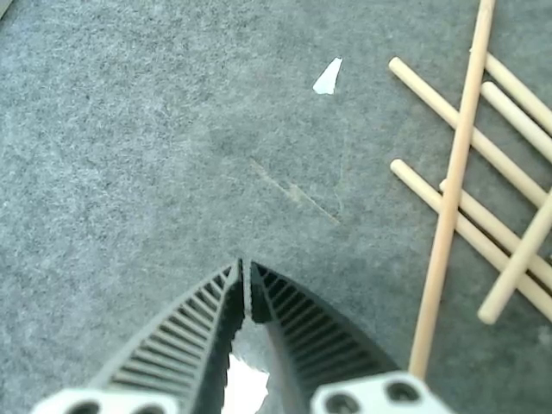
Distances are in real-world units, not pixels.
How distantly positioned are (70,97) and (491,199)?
0.551ft

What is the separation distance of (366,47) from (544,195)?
3.21 inches

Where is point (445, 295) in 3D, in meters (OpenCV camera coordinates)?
(0.062, 0.032, 0.136)

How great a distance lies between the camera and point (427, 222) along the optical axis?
0.141 meters

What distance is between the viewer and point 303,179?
14.6 centimetres

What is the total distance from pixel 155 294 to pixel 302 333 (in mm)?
74

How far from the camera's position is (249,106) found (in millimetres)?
153

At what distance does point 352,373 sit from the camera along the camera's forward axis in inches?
3.23

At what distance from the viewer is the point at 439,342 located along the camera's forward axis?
0.135 meters

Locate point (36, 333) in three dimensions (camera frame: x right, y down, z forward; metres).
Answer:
(-0.088, 0.050, 0.151)

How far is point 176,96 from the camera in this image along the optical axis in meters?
0.158

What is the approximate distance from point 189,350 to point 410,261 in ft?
0.282

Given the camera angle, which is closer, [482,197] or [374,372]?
[374,372]

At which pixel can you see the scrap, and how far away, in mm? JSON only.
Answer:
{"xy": [328, 75], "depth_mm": 150}

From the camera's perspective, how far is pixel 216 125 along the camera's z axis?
0.504 ft

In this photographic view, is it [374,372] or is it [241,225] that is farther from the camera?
[241,225]

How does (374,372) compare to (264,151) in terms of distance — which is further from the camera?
(264,151)

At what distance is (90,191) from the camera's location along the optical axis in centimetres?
15.7
